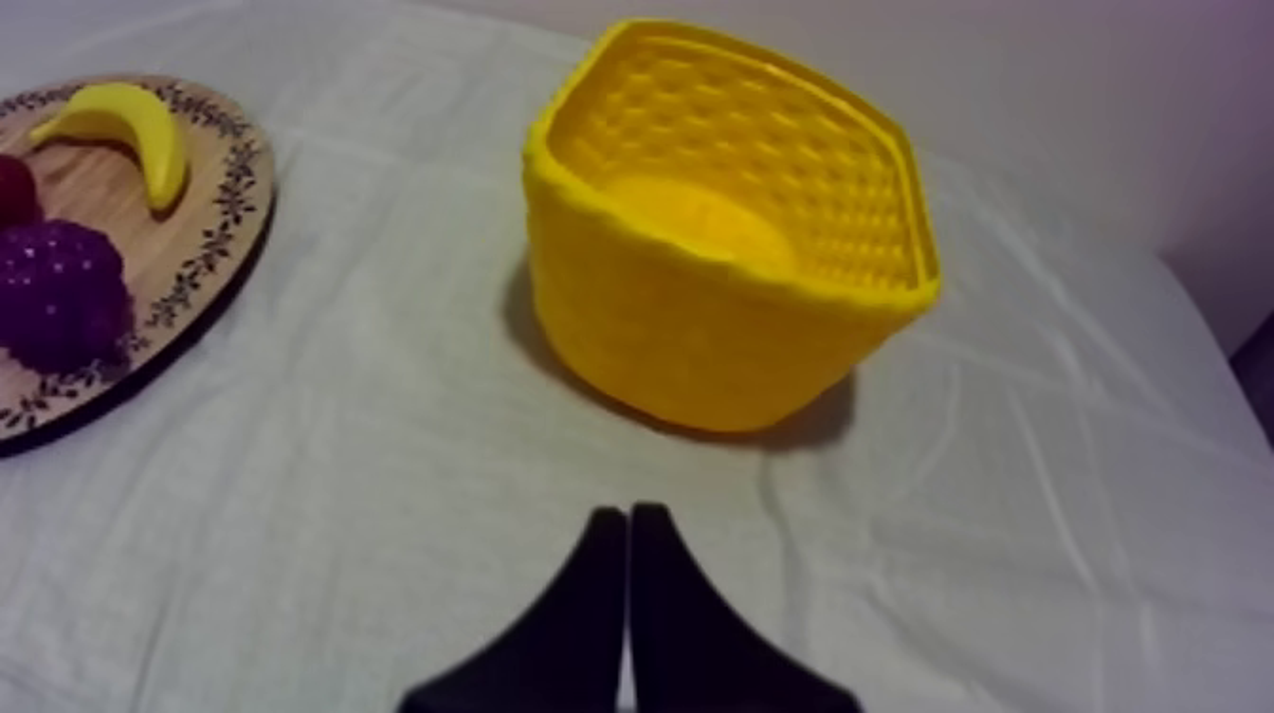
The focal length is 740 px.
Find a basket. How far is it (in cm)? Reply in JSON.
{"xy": [719, 300], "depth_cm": 26.5}
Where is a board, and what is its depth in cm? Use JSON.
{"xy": [188, 249], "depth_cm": 30.4}
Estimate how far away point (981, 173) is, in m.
0.634
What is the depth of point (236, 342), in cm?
29.1
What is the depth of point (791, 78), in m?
0.400
